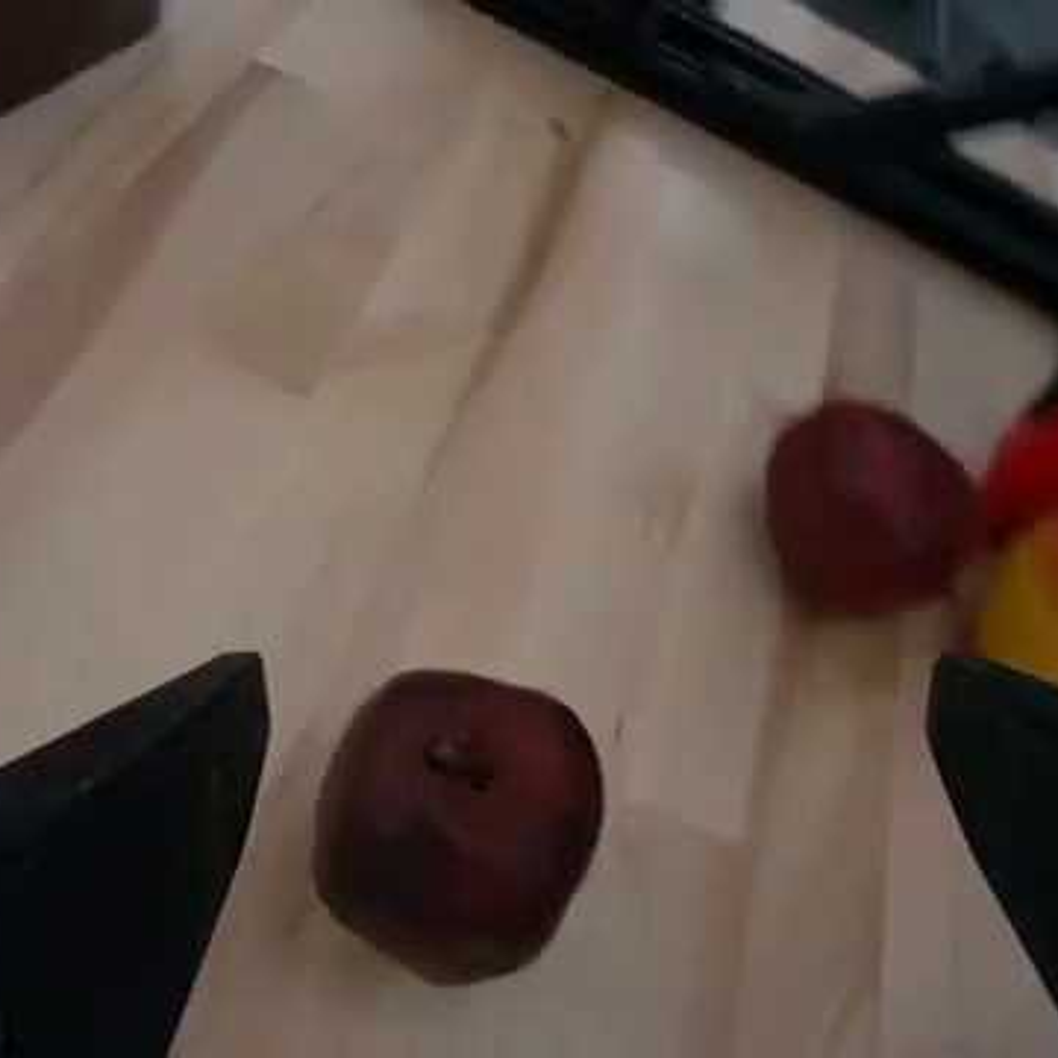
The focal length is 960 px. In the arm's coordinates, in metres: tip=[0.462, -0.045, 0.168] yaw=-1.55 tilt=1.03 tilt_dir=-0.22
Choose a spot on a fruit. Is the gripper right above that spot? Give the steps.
Fruit: pixel (462, 783)
Where the gripper would land: (380, 930)
Error right in the image ≈ 0.010 m
Error up in the image ≈ 0.026 m
Image right, in the arm's axes = (cos(yaw), sin(yaw)) = (cos(-1.55), sin(-1.55)) = (0.021, -1.000)
Image up, in the arm's axes = (-sin(yaw), cos(yaw)) = (1.000, 0.021)
Move = error right × image right + error up × image up = 0.010 × (0.021, -1.000) + 0.026 × (1.000, 0.021) = (0.026, -0.009) m
Goal = tip + move = (0.462, -0.045) + (0.026, -0.009) = (0.488, -0.054) m
Length of the move = √(0.026² + (-0.009)²) = 0.028 m
Lined up (within 0.02 m)? 0.028 ≥ 0.02, so no
